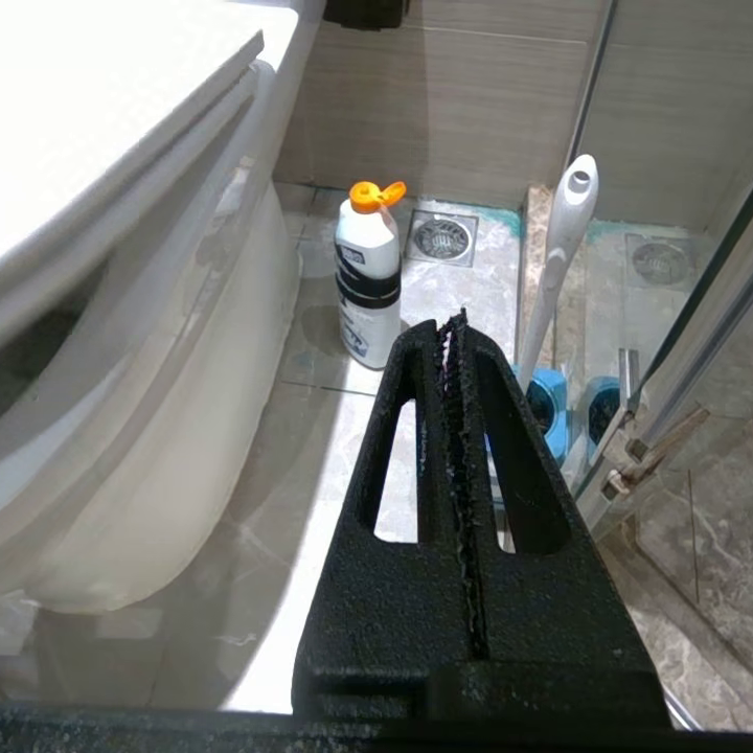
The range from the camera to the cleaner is 70.7 cm.
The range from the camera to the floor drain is 95.7 cm.
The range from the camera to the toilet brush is 44.7 cm.
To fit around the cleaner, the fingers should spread 7.0 cm.
